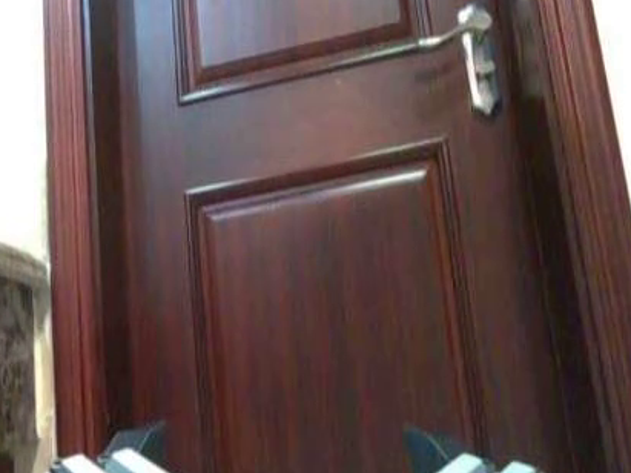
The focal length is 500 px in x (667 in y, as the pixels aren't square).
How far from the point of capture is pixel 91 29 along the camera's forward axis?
2.850 feet

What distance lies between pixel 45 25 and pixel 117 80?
0.467 feet

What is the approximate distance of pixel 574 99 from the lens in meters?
0.77

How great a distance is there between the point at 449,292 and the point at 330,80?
349 millimetres

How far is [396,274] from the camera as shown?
2.851ft

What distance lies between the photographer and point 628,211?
29.01 inches

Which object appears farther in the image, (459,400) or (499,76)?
(499,76)

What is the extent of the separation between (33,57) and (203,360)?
507mm

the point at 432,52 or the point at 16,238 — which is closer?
the point at 16,238

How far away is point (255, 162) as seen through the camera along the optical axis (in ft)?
2.99

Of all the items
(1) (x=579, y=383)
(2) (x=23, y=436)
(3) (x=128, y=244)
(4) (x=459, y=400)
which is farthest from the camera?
(3) (x=128, y=244)

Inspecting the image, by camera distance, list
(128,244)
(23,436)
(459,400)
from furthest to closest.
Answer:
(128,244) > (459,400) > (23,436)

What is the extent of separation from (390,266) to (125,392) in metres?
0.48

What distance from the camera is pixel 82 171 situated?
0.81 metres

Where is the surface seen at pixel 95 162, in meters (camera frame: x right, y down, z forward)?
(-0.375, -0.095, 0.827)

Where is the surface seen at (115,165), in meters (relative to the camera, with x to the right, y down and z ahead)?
(-0.368, -0.099, 0.896)

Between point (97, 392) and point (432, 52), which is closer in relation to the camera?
point (97, 392)

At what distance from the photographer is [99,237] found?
80.4 centimetres

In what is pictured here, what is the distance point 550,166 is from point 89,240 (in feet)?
2.39

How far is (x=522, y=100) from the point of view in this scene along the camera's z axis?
2.866ft

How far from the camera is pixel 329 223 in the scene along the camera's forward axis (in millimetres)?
889

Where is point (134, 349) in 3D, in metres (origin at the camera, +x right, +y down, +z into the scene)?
(-0.326, 0.152, 0.866)

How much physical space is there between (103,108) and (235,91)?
24.0 centimetres
